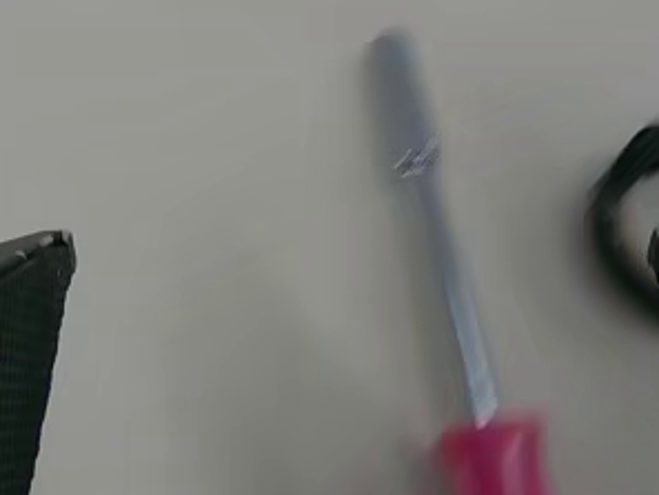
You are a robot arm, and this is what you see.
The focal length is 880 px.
The z-distance from the camera to the screwdriver at (x=478, y=409) is one hundred fifty-eight millimetres.
The camera sees pixel (x=535, y=491) at a depth of one hundred forty-two millimetres.
Checking pixel (x=471, y=456) against pixel (x=367, y=87), the farther from the camera turns out to be pixel (x=367, y=87).
A string stretched from the screwdriver at (x=478, y=409) to pixel (x=287, y=391) would measure thirty-five millimetres.
Pixel (x=313, y=354) is more remote from the camera than pixel (x=45, y=269) by seventy-four millimetres.
The distance between the lens and pixel (x=287, y=391) is one hundred sixty-four millimetres.
